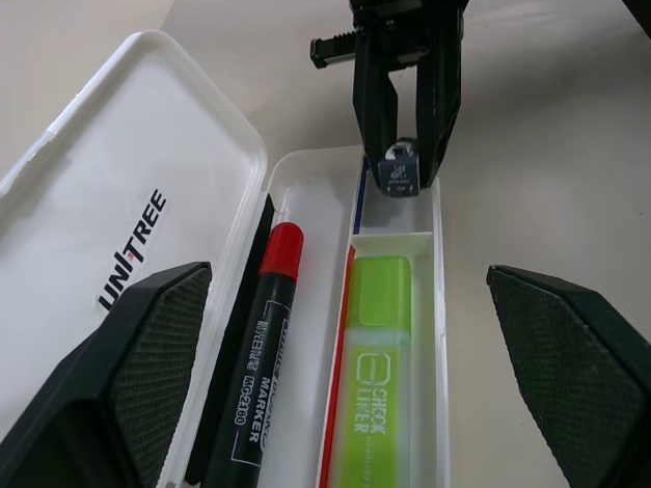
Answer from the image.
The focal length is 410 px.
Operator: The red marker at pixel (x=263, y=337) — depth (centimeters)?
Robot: 16 centimeters
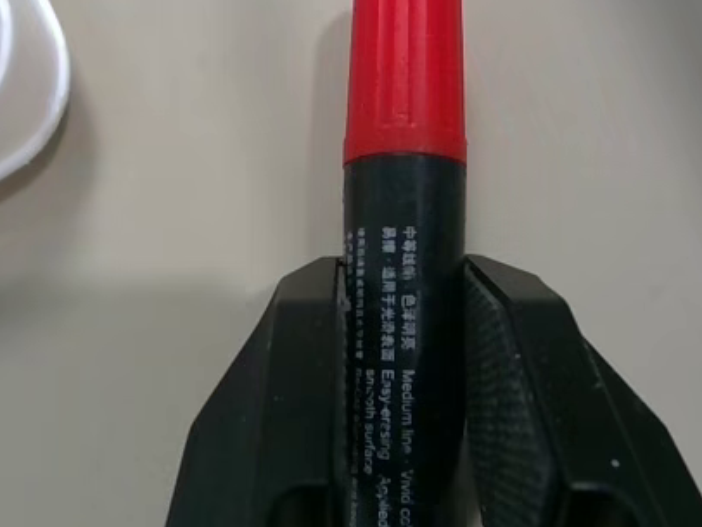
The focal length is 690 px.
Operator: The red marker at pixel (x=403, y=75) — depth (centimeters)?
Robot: 9 centimeters
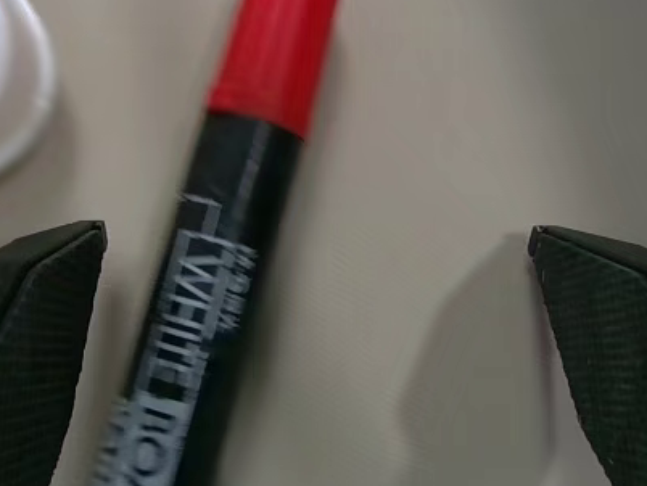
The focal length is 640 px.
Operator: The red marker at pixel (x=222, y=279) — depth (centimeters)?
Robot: 9 centimeters
